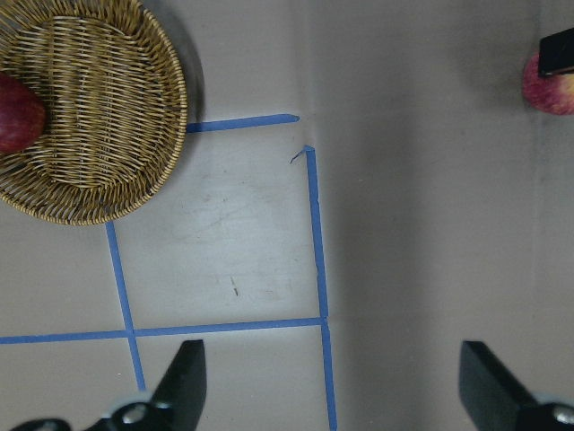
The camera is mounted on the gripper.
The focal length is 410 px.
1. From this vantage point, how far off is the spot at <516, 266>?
~46.3 cm.
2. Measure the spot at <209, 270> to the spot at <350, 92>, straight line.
~25.1 cm.
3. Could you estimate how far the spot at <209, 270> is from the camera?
~47.9 cm.
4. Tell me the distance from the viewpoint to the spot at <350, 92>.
~43.1 cm.
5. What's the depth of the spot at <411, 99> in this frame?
~42.9 cm.
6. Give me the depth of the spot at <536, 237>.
~45.5 cm.
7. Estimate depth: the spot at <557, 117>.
~42.8 cm.
